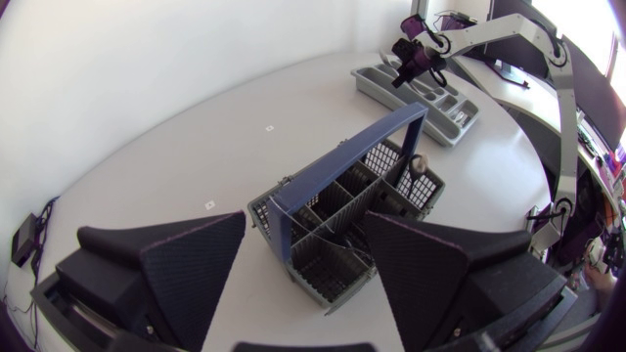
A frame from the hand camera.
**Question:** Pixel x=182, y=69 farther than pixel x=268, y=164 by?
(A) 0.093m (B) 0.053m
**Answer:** (A) 0.093m

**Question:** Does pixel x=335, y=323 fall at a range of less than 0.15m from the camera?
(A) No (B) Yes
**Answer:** (A) No

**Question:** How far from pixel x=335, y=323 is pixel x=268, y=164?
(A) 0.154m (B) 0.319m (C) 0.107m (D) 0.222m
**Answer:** (B) 0.319m

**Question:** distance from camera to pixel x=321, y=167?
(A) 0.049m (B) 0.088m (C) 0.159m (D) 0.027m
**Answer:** (C) 0.159m

